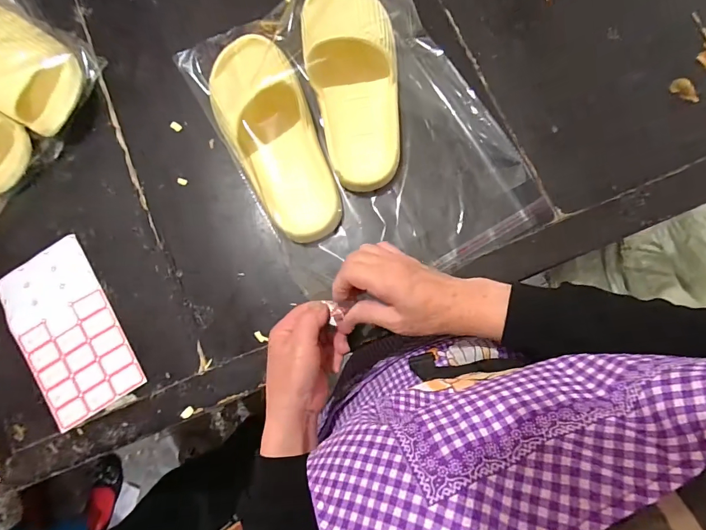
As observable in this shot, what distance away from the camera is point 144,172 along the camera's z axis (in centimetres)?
48.4

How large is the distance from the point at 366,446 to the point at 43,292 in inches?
18.78

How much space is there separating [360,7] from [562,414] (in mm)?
426

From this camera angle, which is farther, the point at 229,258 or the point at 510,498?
the point at 229,258

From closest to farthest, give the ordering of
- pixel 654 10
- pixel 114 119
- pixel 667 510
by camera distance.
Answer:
pixel 667 510, pixel 654 10, pixel 114 119

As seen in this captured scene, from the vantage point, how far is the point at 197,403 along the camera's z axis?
441 millimetres

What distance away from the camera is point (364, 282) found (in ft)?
1.112

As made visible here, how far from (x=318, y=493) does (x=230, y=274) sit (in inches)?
11.87

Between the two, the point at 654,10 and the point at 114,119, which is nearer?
the point at 654,10

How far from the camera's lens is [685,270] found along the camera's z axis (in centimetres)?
75.6

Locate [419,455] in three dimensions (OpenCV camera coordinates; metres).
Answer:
(0.032, 0.092, 0.186)

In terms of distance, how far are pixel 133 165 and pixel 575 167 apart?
1.735 ft

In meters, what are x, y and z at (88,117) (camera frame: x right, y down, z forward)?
(-0.343, -0.191, 0.496)

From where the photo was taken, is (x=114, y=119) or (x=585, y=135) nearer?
(x=585, y=135)

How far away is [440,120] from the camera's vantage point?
0.435 meters

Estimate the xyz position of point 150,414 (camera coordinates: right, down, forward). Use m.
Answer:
(-0.236, 0.175, 0.448)

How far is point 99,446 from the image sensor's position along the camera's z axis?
0.448 m

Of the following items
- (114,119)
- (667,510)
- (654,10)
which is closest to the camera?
(667,510)

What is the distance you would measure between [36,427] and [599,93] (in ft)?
2.514

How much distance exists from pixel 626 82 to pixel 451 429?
44.9cm

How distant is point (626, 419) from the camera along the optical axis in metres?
0.173

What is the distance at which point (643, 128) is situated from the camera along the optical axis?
0.421 metres

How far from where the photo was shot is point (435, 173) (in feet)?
1.418
